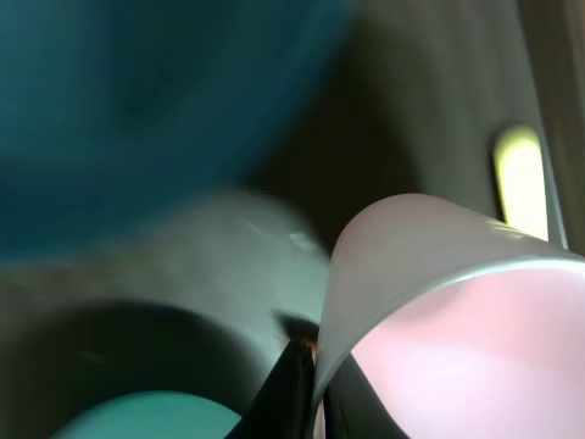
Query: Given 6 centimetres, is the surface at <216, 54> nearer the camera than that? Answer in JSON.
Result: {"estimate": false}
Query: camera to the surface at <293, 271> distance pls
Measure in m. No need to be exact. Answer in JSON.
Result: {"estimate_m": 0.17}
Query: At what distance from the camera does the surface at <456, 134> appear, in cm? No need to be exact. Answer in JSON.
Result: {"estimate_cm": 17}
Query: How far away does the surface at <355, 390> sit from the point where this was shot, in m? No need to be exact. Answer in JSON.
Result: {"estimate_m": 0.07}
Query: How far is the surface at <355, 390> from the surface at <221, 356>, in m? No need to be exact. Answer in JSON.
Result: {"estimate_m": 0.12}
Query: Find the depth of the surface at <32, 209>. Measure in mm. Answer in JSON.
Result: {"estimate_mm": 156}
